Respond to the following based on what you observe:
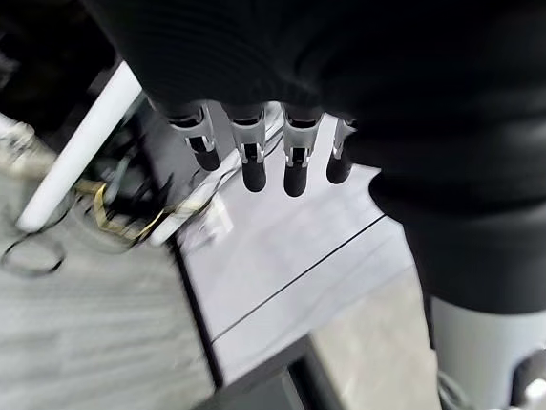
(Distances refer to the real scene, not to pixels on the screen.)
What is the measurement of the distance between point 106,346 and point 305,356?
65.4 cm

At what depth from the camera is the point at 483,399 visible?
0.087 meters

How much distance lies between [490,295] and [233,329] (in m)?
0.853

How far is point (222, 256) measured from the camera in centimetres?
91.2

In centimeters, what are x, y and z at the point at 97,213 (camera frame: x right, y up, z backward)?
(-50.5, -2.7, -87.9)

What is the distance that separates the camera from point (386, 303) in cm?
25.3

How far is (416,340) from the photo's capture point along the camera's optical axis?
23.2 centimetres

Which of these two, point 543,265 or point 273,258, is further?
point 273,258

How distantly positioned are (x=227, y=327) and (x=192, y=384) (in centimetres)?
18.4

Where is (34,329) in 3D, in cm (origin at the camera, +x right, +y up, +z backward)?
(-51.2, -26.8, -63.8)

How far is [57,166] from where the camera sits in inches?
26.93

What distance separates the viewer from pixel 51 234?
2.613ft

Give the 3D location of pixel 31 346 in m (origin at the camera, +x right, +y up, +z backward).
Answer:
(-0.501, -0.295, -0.613)

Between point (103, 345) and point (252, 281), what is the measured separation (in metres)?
0.393

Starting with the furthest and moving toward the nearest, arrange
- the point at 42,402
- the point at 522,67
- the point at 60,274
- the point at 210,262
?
the point at 210,262 → the point at 60,274 → the point at 42,402 → the point at 522,67

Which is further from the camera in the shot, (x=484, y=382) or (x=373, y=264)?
(x=373, y=264)

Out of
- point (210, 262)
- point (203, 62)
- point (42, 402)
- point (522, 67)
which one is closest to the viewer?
point (522, 67)

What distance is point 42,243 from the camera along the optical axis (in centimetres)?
76.7

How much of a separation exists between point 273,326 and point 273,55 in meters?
0.794

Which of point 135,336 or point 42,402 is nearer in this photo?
point 42,402

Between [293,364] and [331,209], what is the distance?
1.776 feet

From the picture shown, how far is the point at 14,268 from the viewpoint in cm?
68.5

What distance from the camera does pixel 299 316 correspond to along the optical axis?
2.447ft
